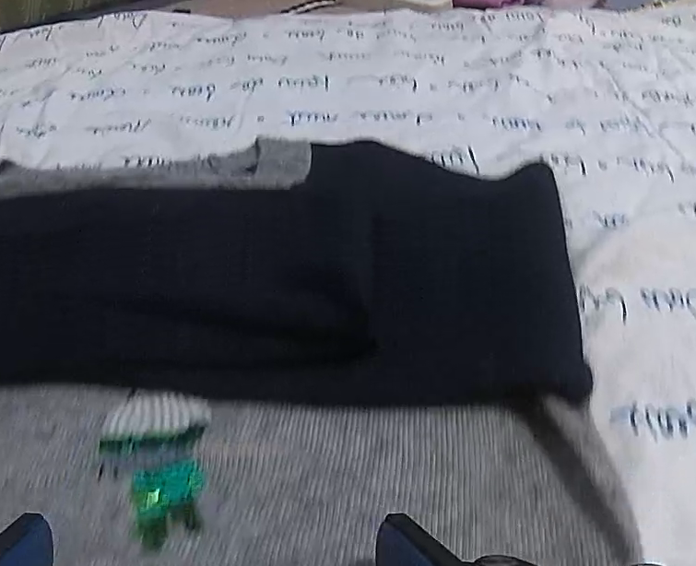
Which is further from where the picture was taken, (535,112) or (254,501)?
(535,112)

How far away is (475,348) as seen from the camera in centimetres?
22.4

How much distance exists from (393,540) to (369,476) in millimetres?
64

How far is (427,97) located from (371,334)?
27.0 centimetres

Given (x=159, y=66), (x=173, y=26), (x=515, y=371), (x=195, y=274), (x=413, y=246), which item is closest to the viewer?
(x=515, y=371)

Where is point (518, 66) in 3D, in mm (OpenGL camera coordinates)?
(137, 168, -509)

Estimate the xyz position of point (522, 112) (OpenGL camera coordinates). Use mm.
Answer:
(117, 113, -438)

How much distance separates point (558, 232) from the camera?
0.902 ft

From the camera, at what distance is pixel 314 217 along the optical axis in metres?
0.287

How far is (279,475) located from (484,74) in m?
0.398

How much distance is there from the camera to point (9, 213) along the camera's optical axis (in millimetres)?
287

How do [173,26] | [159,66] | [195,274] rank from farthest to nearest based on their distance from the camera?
[173,26] > [159,66] > [195,274]

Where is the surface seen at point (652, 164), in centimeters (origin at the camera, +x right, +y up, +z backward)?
(18.1, 7.2, -37.5)

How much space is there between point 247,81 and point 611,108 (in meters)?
0.263

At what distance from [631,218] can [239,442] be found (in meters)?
0.227

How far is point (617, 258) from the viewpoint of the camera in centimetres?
29.1

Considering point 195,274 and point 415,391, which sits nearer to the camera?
point 415,391

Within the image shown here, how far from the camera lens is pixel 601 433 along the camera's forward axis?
0.206 m

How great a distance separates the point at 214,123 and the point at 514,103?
0.656 ft

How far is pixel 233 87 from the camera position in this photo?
0.485 meters

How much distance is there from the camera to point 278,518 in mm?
176

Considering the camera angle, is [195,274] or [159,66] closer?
[195,274]

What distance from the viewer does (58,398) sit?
0.708 feet
